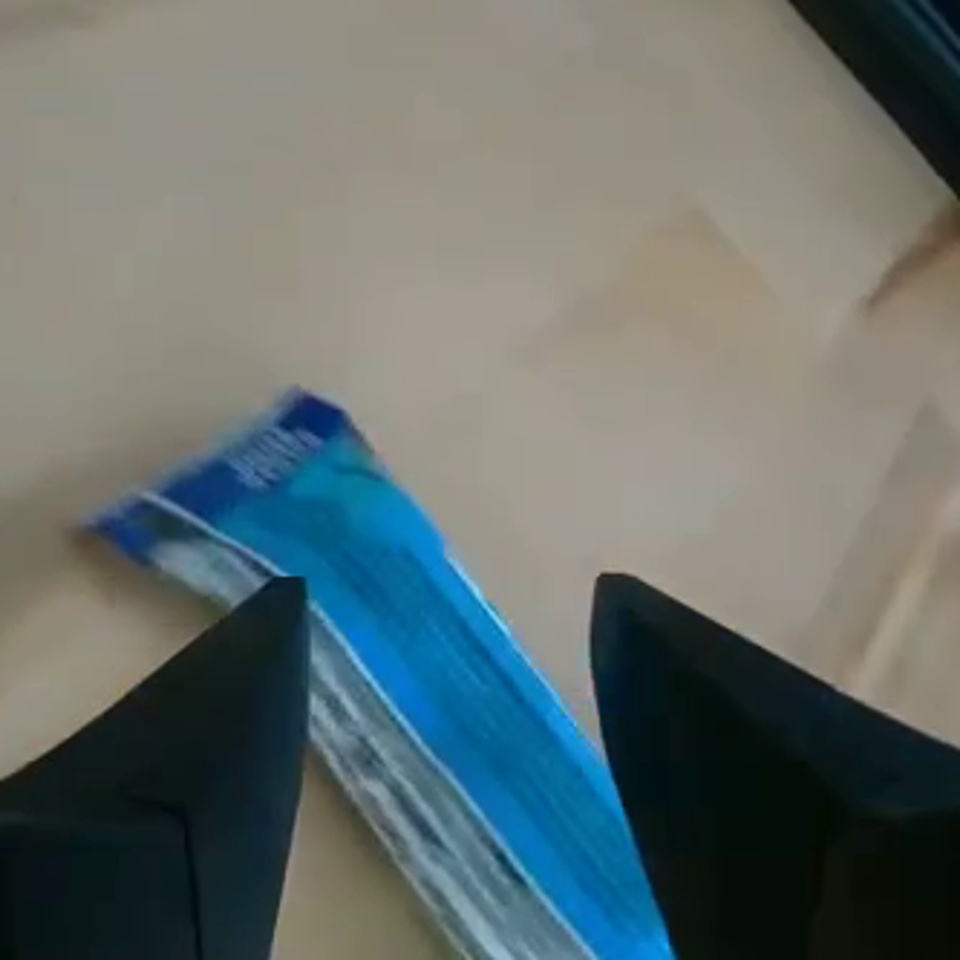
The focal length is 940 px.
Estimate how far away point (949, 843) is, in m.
0.048
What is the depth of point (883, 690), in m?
0.176
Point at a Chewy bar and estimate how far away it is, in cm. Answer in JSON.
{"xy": [456, 753], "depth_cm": 12.5}
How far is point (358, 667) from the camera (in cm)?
12.5
